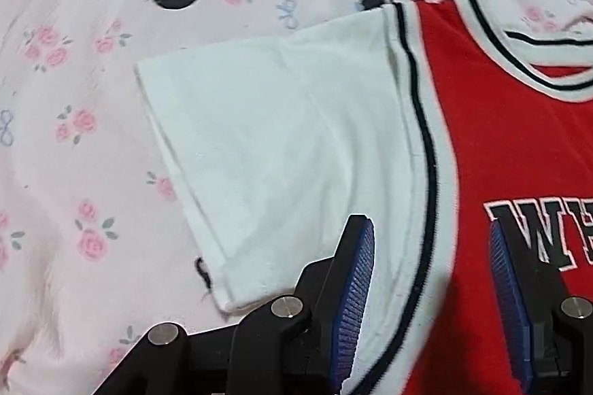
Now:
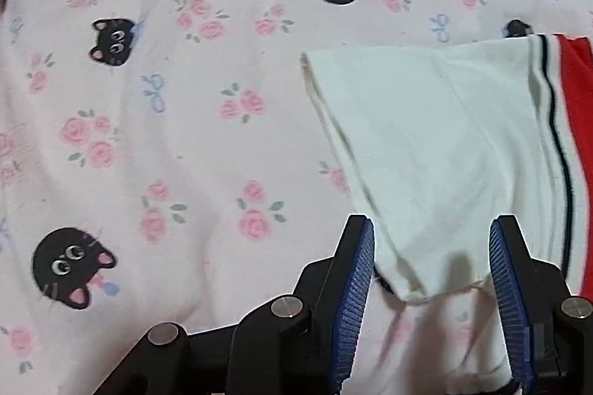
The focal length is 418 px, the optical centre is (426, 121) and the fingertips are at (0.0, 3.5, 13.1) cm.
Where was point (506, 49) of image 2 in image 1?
[359, 25]
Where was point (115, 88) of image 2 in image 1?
out of view
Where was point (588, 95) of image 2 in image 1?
[458, 59]
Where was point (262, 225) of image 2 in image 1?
[98, 244]
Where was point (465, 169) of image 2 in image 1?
[301, 159]
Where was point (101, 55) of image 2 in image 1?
out of view
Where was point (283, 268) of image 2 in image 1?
[119, 284]
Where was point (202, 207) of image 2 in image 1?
[45, 231]
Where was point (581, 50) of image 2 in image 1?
[446, 12]
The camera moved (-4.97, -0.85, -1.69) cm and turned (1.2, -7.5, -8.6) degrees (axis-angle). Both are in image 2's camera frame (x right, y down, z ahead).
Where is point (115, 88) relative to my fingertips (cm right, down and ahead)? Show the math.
In image 1: out of view, so can't triangulate
Depth by eye ≈ 14.3 cm
Right of the camera ≈ -13.3 cm
Down from the camera ≈ -1.4 cm
Offset = (right, down, depth) - fingertips = (-13.3, -1.4, 14.3) - (0.0, 3.5, 13.1) = (-13.3, -4.9, 1.2) cm
Is that point where the fingertips would close? no
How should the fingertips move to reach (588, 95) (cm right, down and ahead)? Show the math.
In image 1: (458, 59)
Lens distortion: too large to triangulate
Depth by eye ≈ 25.5 cm
Right of the camera ≈ 10.5 cm
Down from the camera ≈ -1.7 cm
Offset = (right, down, depth) - fingertips = (10.5, -1.7, 25.5) - (0.0, 3.5, 13.1) = (10.5, -5.2, 12.4) cm
Is that point where the fingertips would close? no
